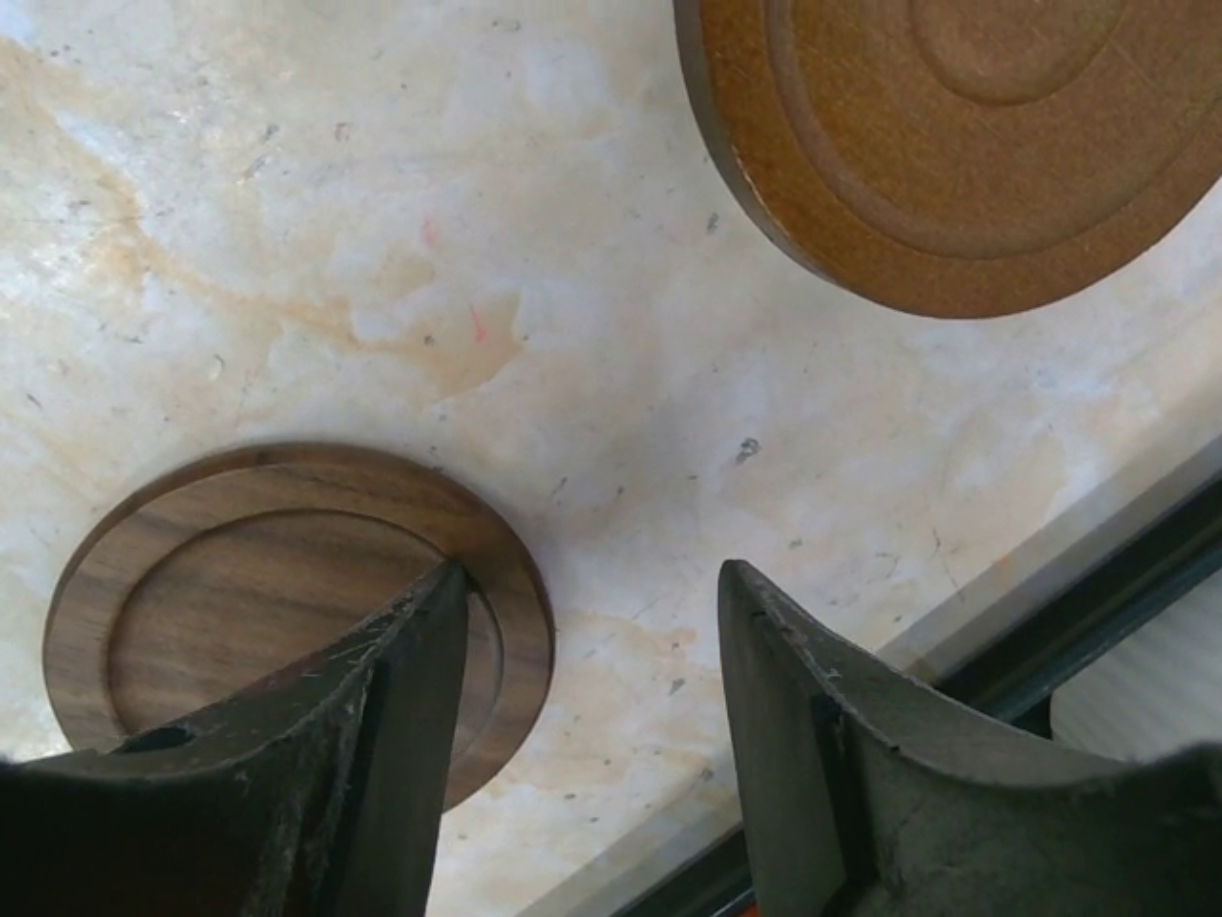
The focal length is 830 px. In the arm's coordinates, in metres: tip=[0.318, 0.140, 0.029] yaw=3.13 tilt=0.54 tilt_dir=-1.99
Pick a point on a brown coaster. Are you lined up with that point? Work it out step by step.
Brown coaster: at (256, 553)
Spot straight below the gripper: (576, 543)
Gap right in the image ≈ -0.057 m
Gap up in the image ≈ 0.006 m
Image right, in the arm's axes = (cos(yaw), sin(yaw)) = (cos(3.13), sin(3.13)) = (-1.000, 0.012)
Image up, in the arm's axes = (-sin(yaw), cos(yaw)) = (-0.012, -1.000)
Move = gap right · image right + gap up · image up = -0.057 · (-1.000, 0.012) + 0.006 · (-0.012, -1.000) = (0.057, -0.007) m
New position = tip + move = (0.318, 0.140) + (0.057, -0.007) = (0.375, 0.133) m
Distance to move = √(0.057² + (-0.007)²) = 0.057 m
Lined up (within 0.02 m)? 0.057 ≥ 0.02, so no
